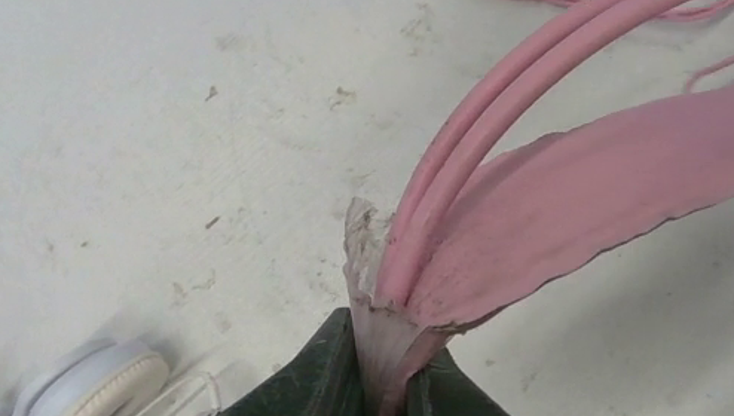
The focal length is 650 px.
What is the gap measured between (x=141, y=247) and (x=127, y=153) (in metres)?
0.069

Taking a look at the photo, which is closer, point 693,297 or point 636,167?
point 636,167

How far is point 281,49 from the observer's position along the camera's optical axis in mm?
464

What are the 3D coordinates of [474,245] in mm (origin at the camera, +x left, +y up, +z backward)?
(-20, -7, -116)

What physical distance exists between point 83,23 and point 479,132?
1.515 feet

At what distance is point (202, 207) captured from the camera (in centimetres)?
45.6

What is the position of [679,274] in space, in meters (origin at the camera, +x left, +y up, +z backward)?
(-0.193, -0.040, -0.382)

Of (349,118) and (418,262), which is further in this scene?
(349,118)

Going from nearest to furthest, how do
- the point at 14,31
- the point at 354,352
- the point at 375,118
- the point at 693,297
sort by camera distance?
the point at 354,352
the point at 693,297
the point at 375,118
the point at 14,31

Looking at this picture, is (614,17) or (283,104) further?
(283,104)

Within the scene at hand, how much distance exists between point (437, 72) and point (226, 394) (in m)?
0.258

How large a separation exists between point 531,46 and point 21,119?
1.538ft

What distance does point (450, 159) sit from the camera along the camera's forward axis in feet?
0.396

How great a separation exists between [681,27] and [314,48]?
0.244m

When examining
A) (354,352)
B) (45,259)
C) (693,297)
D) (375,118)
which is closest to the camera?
(354,352)

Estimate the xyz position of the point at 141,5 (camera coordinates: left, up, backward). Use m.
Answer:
(0.164, 0.148, -0.493)

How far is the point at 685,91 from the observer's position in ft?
1.314

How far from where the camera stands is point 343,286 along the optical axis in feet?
1.394

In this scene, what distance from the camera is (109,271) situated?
0.462m

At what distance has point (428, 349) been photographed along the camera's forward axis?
0.108 meters

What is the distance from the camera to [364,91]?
0.446 m

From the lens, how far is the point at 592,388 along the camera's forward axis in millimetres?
381

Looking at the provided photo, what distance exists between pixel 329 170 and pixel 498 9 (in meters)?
0.157
